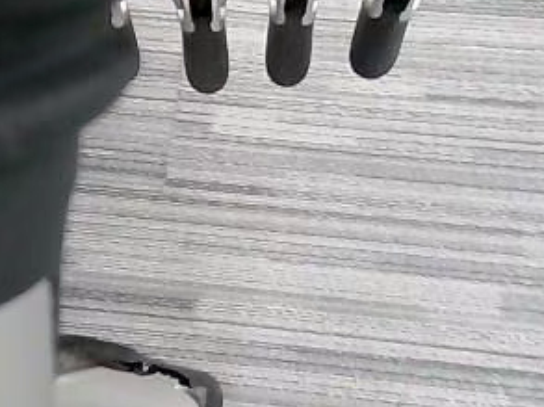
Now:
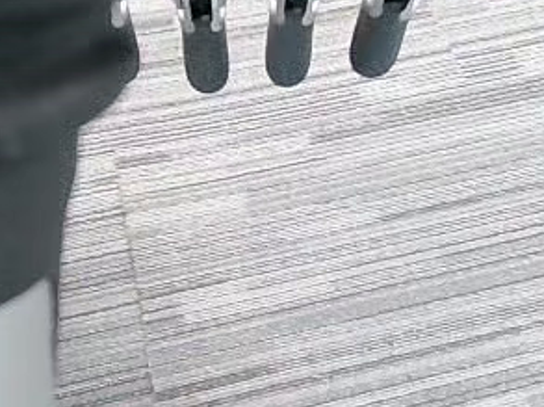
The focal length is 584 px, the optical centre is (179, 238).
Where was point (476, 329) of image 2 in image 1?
[478, 220]
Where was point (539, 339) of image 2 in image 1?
[538, 248]
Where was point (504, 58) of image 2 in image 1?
out of view
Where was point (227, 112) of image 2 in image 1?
out of view
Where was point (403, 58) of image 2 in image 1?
out of view
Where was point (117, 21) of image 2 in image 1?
on the gripper
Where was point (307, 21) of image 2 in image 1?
on the gripper
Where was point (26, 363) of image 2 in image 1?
on the gripper
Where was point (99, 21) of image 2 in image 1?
on the gripper
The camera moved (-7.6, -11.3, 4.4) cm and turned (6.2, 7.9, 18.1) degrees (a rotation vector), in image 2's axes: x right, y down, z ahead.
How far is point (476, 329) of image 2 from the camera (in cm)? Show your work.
In image 1: (478, 220)
Lens distortion: small
Corrected for the turn = (478, 220) rotated by (-6.2, -7.9, -18.1) degrees = (373, 207)
Disparity in y = 207 - 329 = -122 px
Pixels from centre = 207 - 238 = -31 px
Depth = (focal length * move down - pixels from centre * move ahead) / disparity = (584 * (-11.3) - (-31) * 4.4) / (-122) = (-6599.2 - (-136.4)) / (-122) = -6462.8 / (-122) = 53.0 cm
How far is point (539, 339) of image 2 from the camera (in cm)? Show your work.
In image 1: (538, 248)
Lens distortion: small
Corrected for the turn = (538, 248) rotated by (-6.2, -7.9, -18.1) degrees = (432, 215)
Disparity in y = 215 - 339 = -124 px
Pixels from centre = 215 - 238 = -23 px
Depth = (focal length * move down - pixels from centre * move ahead) / disparity = (584 * (-11.3) - (-23) * 4.4) / (-124) = (-6599.2 - (-101.2)) / (-124) = -6498 / (-124) = 52.4 cm
